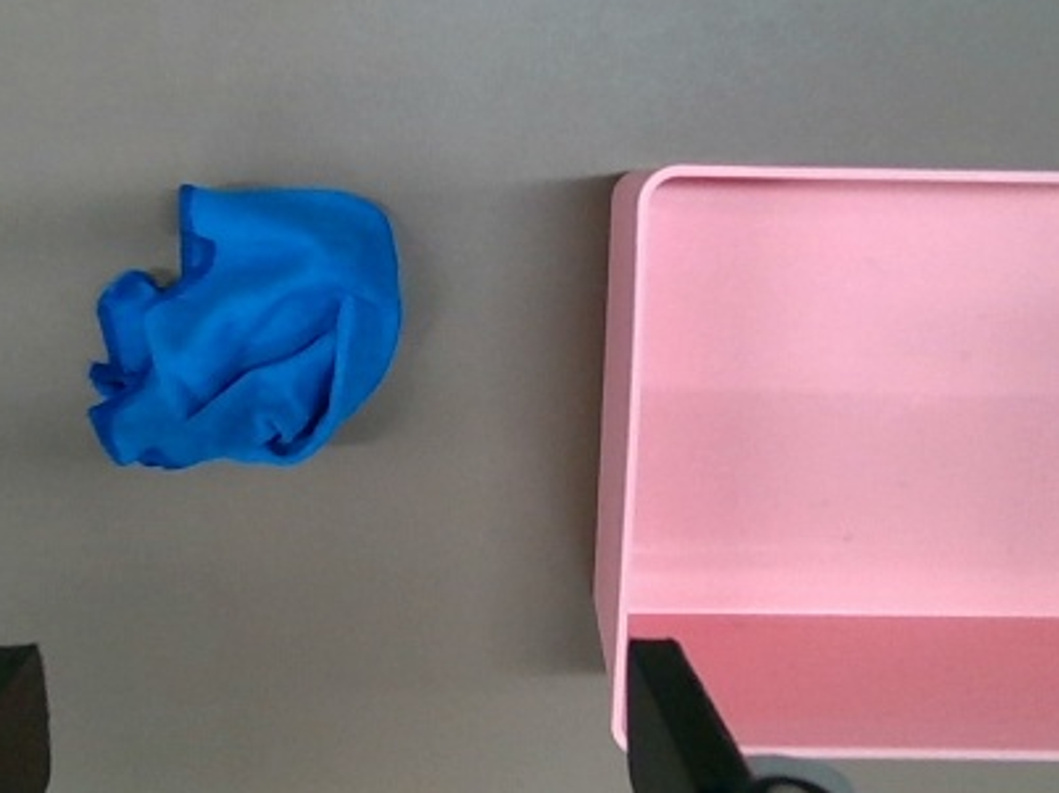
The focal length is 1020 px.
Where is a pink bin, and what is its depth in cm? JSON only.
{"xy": [920, 496], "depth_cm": 49.8}
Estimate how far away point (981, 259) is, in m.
0.474
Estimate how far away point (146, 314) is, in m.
0.464
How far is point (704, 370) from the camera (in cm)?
48.7
